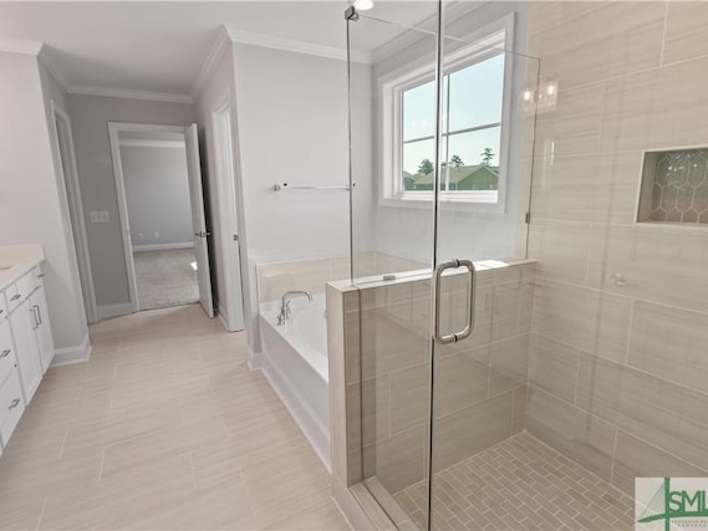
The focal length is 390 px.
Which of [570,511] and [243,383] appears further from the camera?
[243,383]

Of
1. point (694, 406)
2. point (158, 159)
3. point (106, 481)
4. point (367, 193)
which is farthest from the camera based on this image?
point (158, 159)

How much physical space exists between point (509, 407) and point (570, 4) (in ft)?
6.40

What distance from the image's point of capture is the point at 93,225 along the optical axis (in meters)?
4.15

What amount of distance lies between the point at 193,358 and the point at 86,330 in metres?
1.07

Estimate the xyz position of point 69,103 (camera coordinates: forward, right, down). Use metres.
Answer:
(3.84, -2.75, -1.56)

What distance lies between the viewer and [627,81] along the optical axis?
153cm

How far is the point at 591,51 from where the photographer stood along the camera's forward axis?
1.64m

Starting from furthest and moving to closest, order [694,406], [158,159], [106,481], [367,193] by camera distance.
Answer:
[158,159]
[367,193]
[106,481]
[694,406]

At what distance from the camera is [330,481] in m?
1.85

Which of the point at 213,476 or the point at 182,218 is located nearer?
the point at 213,476

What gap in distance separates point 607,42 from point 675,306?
3.62 feet

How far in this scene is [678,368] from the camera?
1.49m

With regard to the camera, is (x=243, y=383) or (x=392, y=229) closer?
(x=392, y=229)

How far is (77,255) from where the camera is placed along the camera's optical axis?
3.87 meters

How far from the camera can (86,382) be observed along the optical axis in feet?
9.39

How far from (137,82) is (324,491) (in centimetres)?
386

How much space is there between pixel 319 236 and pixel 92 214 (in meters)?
2.69

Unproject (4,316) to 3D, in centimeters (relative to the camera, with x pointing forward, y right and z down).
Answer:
(219, -191, 28)

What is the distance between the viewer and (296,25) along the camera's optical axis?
2.46 metres

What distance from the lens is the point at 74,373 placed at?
2998mm

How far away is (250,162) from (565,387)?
93.1 inches

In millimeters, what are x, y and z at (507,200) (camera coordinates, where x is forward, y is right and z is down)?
(2013, 803, -339)
